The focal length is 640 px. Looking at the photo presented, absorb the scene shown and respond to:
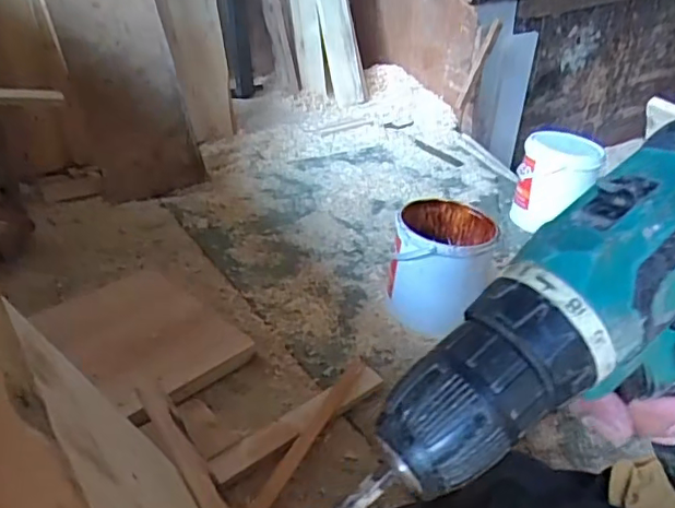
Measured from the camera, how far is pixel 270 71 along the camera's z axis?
2.30 m

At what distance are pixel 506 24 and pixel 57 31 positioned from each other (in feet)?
3.97

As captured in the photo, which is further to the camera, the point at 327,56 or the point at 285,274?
the point at 327,56

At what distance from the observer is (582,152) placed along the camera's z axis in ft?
4.64

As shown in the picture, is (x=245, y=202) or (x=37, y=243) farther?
(x=245, y=202)

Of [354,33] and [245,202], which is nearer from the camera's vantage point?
[245,202]

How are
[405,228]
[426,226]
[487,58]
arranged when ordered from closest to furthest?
1. [405,228]
2. [426,226]
3. [487,58]

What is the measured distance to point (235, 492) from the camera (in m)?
0.81

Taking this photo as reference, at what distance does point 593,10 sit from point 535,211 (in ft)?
3.24

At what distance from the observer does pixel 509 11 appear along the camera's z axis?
1.83 m

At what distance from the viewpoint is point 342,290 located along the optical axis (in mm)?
1245

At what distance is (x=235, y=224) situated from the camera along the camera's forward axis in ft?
4.67

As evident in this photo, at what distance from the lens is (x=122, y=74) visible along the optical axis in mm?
1565

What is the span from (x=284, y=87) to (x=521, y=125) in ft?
2.76

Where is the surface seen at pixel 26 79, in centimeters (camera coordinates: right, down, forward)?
(-80.9, -45.5, 170.1)

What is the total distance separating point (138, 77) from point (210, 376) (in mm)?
923

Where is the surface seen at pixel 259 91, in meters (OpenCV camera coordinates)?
(-0.270, -0.564, 2.229)

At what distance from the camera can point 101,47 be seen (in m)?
1.51

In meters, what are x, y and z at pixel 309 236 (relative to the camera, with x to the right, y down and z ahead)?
(-0.062, -0.039, 1.431)

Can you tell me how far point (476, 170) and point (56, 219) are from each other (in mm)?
1071

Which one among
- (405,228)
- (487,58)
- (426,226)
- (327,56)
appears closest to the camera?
(405,228)

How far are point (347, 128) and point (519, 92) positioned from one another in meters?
0.61

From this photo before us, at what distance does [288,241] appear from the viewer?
139.1 cm
